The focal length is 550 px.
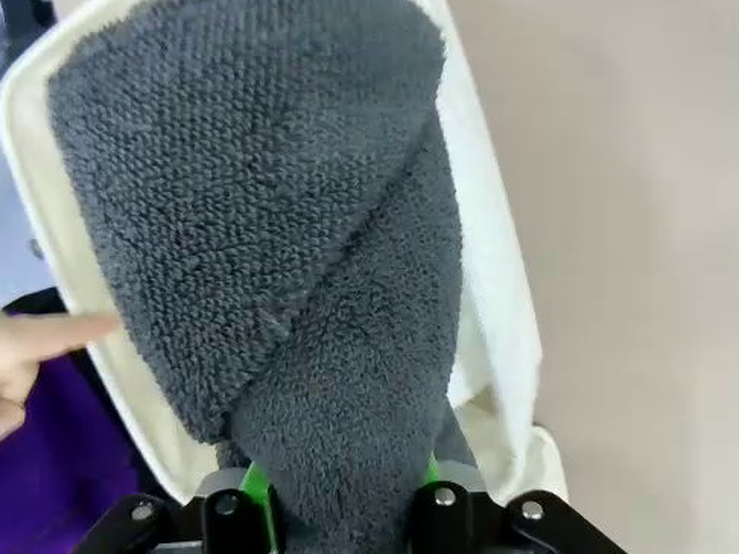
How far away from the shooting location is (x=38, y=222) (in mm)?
269

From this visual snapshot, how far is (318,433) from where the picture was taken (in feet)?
0.34

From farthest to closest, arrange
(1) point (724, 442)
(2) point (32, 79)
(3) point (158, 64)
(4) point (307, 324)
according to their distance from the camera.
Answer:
(1) point (724, 442) > (2) point (32, 79) > (4) point (307, 324) > (3) point (158, 64)

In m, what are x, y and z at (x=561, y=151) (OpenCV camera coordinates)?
(0.109, -0.071, 0.295)

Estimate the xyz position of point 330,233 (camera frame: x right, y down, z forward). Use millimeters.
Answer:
(-7, -8, 95)

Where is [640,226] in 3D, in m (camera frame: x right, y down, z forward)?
(0.158, -0.030, 0.293)

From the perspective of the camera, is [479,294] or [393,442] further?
[479,294]

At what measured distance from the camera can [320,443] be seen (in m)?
0.10

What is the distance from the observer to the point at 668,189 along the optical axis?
0.925 ft

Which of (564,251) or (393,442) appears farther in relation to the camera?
(564,251)

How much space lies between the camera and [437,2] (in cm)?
27.9

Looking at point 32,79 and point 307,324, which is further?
point 32,79

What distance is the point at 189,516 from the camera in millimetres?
103

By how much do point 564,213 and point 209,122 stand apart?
26.4 cm

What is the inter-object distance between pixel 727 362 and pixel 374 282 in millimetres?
306

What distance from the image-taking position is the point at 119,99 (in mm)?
81

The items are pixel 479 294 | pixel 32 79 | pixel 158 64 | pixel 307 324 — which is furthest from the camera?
pixel 32 79

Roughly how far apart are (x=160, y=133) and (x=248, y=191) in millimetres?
17

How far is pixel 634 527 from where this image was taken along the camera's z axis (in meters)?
0.35

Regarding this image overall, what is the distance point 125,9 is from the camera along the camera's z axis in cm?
23.0

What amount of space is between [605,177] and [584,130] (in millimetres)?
29

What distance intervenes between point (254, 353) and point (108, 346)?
0.24 meters

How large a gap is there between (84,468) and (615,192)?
0.53 m
